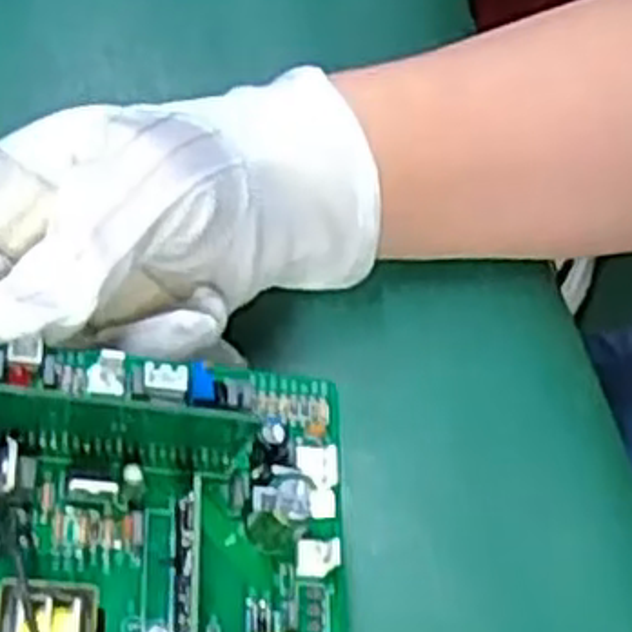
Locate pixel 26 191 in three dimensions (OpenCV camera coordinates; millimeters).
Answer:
(-73, -31, 292)

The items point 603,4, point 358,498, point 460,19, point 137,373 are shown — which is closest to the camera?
point 137,373

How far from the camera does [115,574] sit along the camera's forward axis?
25.8 centimetres

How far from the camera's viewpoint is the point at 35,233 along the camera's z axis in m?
0.294

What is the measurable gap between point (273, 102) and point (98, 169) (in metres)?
0.066

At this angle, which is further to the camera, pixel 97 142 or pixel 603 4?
pixel 603 4

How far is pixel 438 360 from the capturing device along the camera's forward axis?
1.231ft

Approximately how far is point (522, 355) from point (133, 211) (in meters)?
0.150

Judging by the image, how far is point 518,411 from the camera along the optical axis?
368mm

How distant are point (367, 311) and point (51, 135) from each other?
0.122 metres

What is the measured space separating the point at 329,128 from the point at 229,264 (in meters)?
0.048

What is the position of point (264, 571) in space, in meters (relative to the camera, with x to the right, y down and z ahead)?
(-0.012, 0.060, 0.270)

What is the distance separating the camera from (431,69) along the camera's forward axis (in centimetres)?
36.4

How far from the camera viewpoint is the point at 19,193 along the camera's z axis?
0.291m

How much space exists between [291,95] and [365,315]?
7.8 cm

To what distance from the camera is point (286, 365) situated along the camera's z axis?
0.368 m

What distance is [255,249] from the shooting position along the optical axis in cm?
33.2

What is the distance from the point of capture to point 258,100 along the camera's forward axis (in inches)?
13.18

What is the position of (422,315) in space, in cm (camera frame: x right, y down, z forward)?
(3.4, 0.0, 38.1)

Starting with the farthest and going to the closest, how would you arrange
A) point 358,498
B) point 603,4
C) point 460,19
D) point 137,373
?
point 460,19, point 603,4, point 358,498, point 137,373

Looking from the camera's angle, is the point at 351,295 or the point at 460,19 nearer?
the point at 351,295
